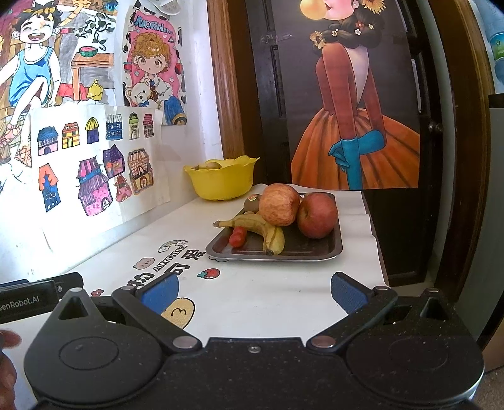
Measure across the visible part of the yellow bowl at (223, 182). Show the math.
Physical size ~ 16.8 cm
Edges: (192, 182), (253, 175)
Size in the image = sqrt((253 - 192)**2 + (182 - 175)**2) = 61 px
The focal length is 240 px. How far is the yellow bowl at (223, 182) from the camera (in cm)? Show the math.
Depth = focal length * physical size / size in the image = 240 * 16.8 / 61 = 66.1 cm
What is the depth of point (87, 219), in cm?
37.3
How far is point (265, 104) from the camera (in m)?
0.880
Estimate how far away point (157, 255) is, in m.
0.382
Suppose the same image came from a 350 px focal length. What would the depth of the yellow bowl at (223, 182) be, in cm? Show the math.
Depth = focal length * physical size / size in the image = 350 * 16.8 / 61 = 96.4 cm
